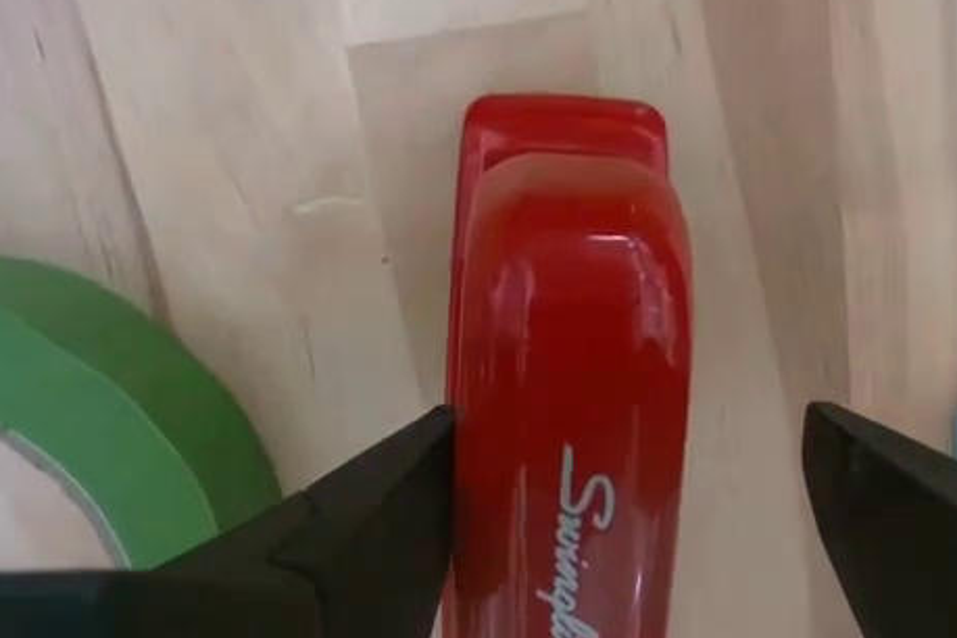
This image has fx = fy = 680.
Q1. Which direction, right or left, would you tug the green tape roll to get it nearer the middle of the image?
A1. right

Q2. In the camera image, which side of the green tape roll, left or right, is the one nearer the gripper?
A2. right

